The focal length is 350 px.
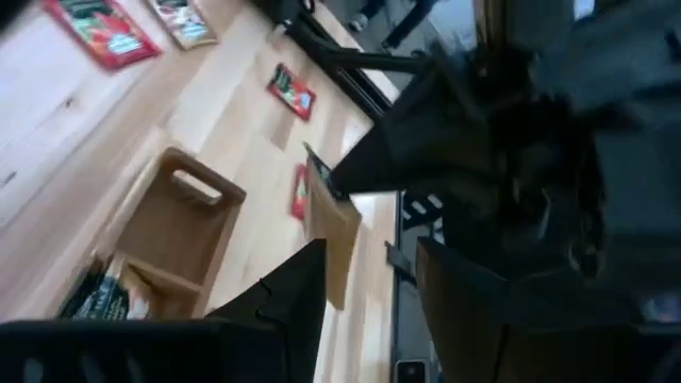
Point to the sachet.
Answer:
[331, 234]

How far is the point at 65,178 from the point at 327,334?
0.911 feet

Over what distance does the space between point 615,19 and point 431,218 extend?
2.346 feet

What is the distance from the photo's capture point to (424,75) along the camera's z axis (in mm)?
159

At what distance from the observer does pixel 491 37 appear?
115 mm

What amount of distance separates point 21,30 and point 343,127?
0.389 meters

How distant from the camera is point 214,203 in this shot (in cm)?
28.9

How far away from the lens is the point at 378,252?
0.504 m

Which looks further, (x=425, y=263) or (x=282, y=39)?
(x=282, y=39)

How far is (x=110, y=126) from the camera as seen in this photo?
0.283m

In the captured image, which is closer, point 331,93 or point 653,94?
point 653,94

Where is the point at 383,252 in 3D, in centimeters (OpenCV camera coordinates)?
(6.1, 8.6, 51.4)

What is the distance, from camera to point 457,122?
0.145 metres

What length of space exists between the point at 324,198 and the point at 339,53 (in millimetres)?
446

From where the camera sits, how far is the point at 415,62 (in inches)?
21.54

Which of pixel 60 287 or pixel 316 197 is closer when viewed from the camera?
pixel 316 197

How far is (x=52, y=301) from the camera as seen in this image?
0.216 meters

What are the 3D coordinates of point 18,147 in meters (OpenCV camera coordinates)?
(-0.221, -0.032, 0.233)
